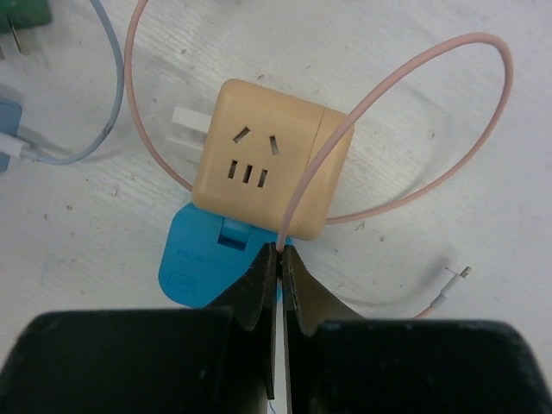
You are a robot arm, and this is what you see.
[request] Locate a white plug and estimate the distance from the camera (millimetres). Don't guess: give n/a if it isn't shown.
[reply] column 191, row 120, 175 mm
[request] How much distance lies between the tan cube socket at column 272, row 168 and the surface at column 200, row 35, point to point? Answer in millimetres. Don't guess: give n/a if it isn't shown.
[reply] Approx. 99 mm.
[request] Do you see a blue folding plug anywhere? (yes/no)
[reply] Yes.
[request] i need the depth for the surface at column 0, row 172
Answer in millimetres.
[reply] Approx. 192 mm.
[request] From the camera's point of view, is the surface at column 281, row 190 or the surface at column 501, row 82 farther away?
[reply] The surface at column 501, row 82.
